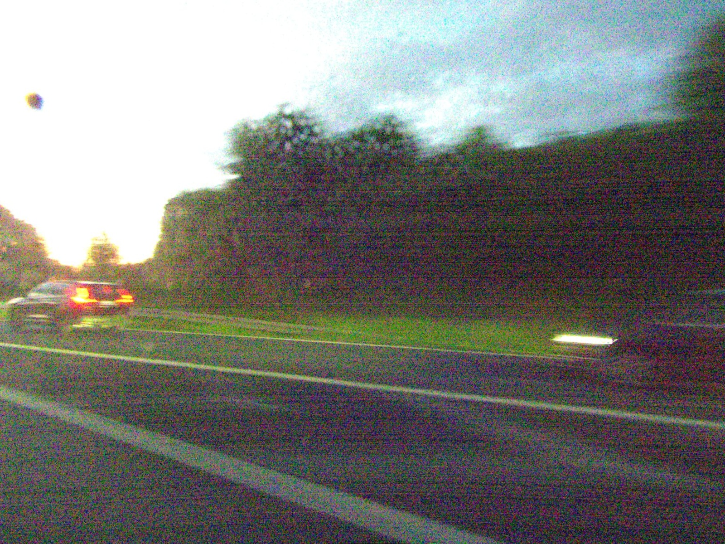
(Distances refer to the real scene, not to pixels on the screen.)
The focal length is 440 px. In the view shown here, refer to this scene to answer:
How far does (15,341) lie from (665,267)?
19104 millimetres

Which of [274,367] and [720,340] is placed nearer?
[720,340]

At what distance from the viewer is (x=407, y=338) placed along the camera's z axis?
1240cm

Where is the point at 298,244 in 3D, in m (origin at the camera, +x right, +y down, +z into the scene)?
(-2.97, -1.24, 20.89)

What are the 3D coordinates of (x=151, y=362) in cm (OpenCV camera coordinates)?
(-396, 164, 839)

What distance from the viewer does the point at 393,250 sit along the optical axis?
1900 cm

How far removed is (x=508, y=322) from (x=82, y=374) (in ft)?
36.1

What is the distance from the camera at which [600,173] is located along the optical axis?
15284 mm

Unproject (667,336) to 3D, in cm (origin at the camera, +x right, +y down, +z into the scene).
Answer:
(443, 89, 635)

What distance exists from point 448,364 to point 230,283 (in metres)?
15.8

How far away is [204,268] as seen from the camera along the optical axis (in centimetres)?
2511

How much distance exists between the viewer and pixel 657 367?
20.8 ft

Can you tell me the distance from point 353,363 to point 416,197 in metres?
11.6

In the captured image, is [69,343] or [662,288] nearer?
[69,343]

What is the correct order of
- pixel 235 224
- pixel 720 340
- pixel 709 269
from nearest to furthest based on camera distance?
1. pixel 720 340
2. pixel 709 269
3. pixel 235 224

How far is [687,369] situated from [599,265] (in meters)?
10.4

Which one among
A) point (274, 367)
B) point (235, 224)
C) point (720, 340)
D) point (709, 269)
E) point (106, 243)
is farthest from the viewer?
point (106, 243)

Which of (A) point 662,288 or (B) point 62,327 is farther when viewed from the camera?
(B) point 62,327

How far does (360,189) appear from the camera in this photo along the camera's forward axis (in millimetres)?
20631

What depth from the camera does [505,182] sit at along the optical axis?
17.1 m

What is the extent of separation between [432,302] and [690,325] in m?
9.96

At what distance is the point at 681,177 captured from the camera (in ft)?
46.9

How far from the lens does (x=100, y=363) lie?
8.41m
